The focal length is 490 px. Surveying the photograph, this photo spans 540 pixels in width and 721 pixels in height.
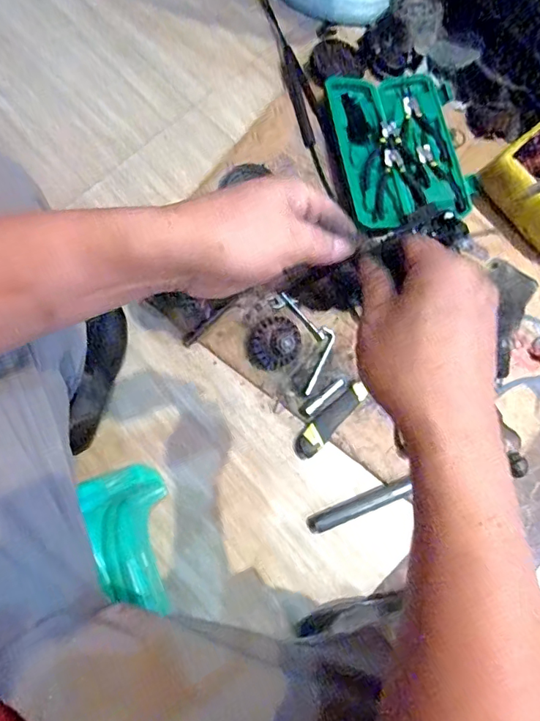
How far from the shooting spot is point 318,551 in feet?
2.400

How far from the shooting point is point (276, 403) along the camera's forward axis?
2.520 feet

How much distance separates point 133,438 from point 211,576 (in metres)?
0.238

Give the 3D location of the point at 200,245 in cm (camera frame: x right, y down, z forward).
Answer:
(-3.8, -6.2, 26.2)

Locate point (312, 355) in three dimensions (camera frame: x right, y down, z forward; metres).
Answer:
(0.070, -0.008, 0.790)

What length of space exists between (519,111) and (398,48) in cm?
25.8

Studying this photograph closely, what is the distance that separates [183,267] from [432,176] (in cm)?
72.8

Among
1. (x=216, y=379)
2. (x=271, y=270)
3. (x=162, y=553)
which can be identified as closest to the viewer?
(x=271, y=270)

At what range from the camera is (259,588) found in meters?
0.713

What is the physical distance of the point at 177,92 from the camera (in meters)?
0.902

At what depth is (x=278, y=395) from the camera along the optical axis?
0.770 metres

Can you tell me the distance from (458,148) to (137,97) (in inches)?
23.77

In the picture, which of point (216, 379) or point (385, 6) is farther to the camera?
point (385, 6)

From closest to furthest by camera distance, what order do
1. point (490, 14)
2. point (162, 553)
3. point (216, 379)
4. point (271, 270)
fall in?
point (271, 270)
point (162, 553)
point (216, 379)
point (490, 14)

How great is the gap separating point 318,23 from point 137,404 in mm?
818

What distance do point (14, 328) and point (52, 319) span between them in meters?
0.022

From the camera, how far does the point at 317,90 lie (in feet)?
2.959

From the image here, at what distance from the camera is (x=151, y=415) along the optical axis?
768 millimetres

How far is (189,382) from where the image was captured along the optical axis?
0.779 meters

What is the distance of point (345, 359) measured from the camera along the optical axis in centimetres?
78.3

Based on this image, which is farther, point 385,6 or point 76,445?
point 385,6

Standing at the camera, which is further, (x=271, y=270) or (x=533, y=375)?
(x=533, y=375)

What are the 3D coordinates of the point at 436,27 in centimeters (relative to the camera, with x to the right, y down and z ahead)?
(31.4, -62.7, 91.5)
